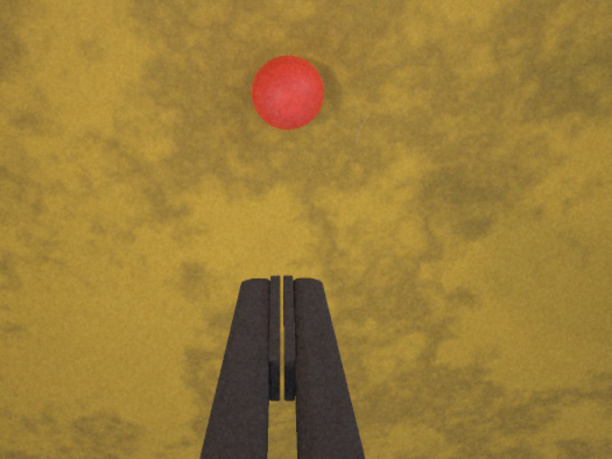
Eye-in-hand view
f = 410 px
Getting the TCP in line with the ball takes 0.1 inches right and 0.4 inches up.
Lining my fingers up with the point at (x=370, y=295) takes a sideways move of 2.7 inches right.
You point straight at the point at (x=400, y=367) after moving 4.1 inches right and 10.0 inches down.
